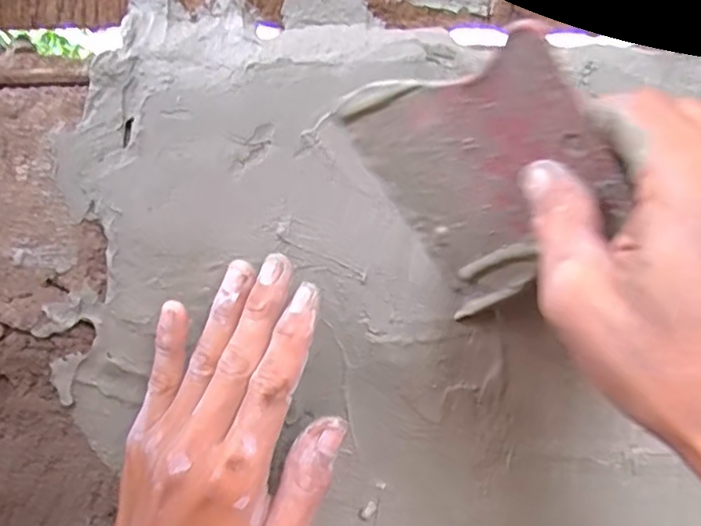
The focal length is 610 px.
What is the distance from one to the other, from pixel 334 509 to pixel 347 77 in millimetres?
247

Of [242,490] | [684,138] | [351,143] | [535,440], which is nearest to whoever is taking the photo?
[684,138]

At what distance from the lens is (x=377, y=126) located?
28.7 centimetres

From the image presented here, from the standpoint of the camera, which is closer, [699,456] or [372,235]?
[699,456]

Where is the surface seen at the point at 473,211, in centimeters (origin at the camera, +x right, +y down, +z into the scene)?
(5.7, -2.4, 28.5)

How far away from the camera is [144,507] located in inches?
11.32

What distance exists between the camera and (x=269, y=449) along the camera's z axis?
0.915 feet

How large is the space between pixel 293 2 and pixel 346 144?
0.245 ft

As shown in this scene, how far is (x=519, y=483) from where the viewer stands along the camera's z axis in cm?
36.0

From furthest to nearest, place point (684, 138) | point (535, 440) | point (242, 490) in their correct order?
point (535, 440), point (242, 490), point (684, 138)

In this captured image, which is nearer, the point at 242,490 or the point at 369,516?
the point at 242,490

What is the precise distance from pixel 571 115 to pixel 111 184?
0.22 m

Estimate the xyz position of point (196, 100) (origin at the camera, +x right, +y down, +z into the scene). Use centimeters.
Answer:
(-7.5, -7.9, 29.7)

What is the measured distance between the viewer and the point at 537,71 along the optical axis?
0.740ft

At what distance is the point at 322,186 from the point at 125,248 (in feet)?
0.36

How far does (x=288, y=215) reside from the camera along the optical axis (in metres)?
0.31

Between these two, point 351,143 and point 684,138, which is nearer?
point 684,138

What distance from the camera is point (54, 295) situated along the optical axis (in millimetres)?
327

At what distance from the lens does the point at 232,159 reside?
303mm

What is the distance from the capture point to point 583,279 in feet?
0.65

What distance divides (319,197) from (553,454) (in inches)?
7.96

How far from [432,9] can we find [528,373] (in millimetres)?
197

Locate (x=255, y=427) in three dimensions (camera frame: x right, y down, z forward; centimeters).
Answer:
(-4.3, 7.4, 27.4)
